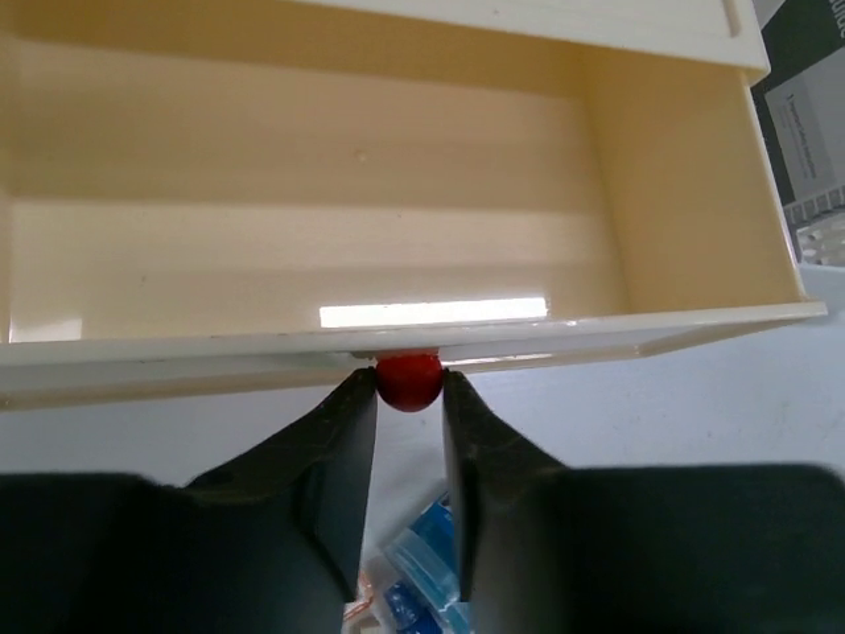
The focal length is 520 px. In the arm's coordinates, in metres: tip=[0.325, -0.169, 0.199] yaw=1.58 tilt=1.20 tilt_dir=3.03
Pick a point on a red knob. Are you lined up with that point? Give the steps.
Red knob: at (409, 379)
Where the gripper would land if lowered vertically: (405, 380)
Gap right in the image ~ -0.001 m
Gap up in the image ~ -0.001 m
Image right, in the arm's axes = (cos(yaw), sin(yaw)) = (cos(1.58), sin(1.58)) = (-0.009, 1.000)
Image up, in the arm's axes = (-sin(yaw), cos(yaw)) = (-1.000, -0.009)
Move = gap right * image right + gap up * image up = -0.001 * (-0.009, 1.000) + (-0.001) * (-1.000, -0.009) = (0.001, -0.001) m
Goal = tip + move = (0.325, -0.169) + (0.001, -0.001) = (0.326, -0.170) m
Length of the move = sqrt(0.001**2 + (-0.001)**2) = 0.001 m
Lined up (within 0.02 m)? 0.001 < 0.02, so yes
